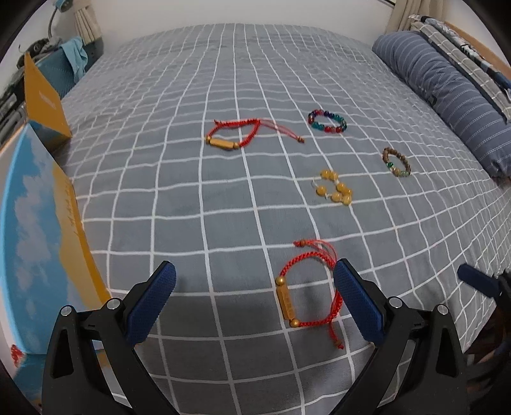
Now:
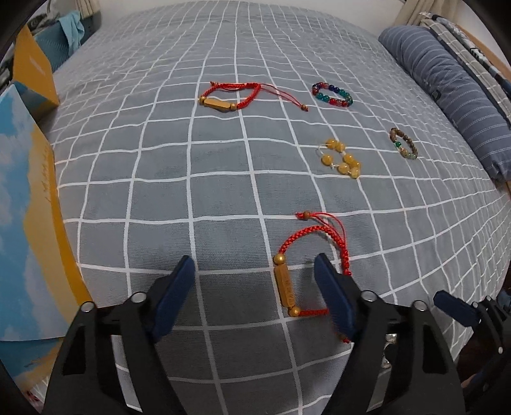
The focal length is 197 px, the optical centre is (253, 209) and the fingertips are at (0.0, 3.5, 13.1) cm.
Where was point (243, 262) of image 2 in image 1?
[251, 284]
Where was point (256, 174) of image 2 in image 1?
[258, 210]
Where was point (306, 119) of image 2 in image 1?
[302, 151]
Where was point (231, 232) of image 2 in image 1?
[240, 260]
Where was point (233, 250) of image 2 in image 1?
[242, 274]
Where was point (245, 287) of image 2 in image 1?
[252, 304]
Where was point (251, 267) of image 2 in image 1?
[258, 288]
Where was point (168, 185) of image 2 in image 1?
[184, 222]
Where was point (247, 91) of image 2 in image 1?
[248, 127]
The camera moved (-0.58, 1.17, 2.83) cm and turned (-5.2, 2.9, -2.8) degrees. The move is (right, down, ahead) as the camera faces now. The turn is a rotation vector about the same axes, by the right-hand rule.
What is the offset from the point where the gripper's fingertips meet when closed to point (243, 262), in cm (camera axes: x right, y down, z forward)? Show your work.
In image 1: (251, 284)
Lens distortion: small
Without the rotation = (251, 284) rotated by (5.2, -2.9, 2.8) degrees = (238, 264)
Disparity in x = 238 - 243 = -5 px, too small to triangulate
Depth: about 12.4 cm
Right of the camera: about -0.7 cm
Down from the camera: about 3.5 cm
From the fingertips = (right, down, depth) - fingertips = (-0.7, 3.5, 12.4) - (0.0, 3.5, 13.1) = (-0.7, 0.0, -0.7) cm
Would the fingertips close on that exact spot? yes
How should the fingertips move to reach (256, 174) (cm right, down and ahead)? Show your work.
In image 1: (258, 210)
Lens distortion: too large to triangulate
Depth: about 15.2 cm
Right of the camera = (x - centre x) * depth / focal length = (256 - 253) * 15.2 / 197 = 0.2 cm
Down from the camera = (y - centre y) * depth / focal length = (174 - 209) * 15.2 / 197 = -2.7 cm
From the fingertips = (right, down, depth) - fingertips = (0.2, -2.7, 15.2) - (0.0, 3.5, 13.1) = (0.2, -6.2, 2.1) cm
Would the fingertips close on that exact spot? no
